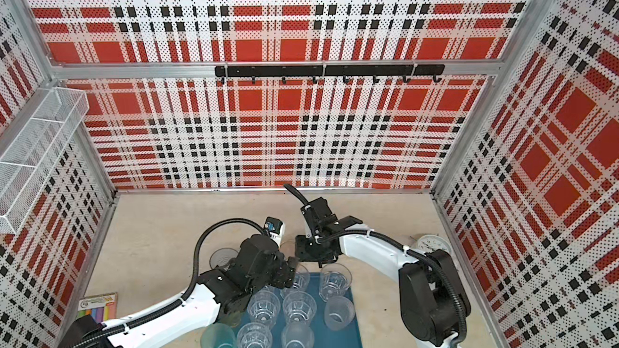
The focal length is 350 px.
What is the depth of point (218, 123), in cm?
107.0
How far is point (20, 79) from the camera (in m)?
0.823
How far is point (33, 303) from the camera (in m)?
0.863
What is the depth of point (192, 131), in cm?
109.7
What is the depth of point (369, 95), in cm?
100.1
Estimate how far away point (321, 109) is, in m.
1.041
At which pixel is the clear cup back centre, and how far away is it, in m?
(298, 309), 0.929 m
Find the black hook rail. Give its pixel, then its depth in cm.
(283, 71), 89.3 cm
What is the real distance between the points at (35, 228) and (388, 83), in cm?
101.9
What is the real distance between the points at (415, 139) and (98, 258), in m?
1.071
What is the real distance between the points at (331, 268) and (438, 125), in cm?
57.7
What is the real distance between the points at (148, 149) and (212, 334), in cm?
65.1
